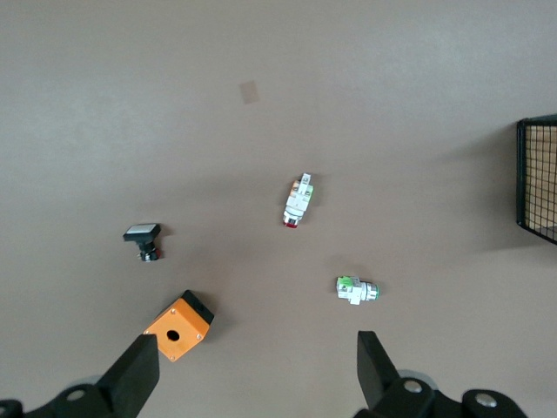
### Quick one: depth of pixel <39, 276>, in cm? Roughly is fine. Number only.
61

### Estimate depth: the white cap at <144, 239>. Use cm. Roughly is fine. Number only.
53

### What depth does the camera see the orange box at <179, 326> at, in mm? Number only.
534

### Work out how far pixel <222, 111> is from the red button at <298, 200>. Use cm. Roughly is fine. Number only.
17

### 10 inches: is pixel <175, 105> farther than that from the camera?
yes

